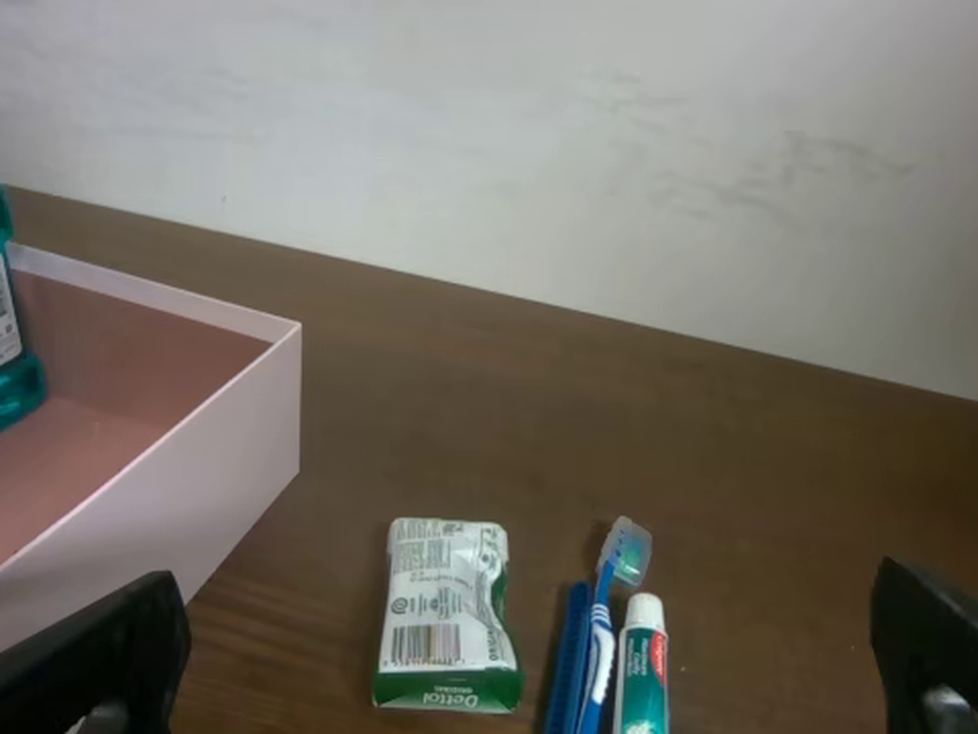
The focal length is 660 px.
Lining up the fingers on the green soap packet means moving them 21 mm to the left and 129 mm down.
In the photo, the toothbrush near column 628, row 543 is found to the right of the gripper.
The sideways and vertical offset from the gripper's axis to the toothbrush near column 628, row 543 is 63 mm to the right and 155 mm down.
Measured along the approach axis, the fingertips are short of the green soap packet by 104 mm.
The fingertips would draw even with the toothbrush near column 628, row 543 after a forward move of 203 mm.
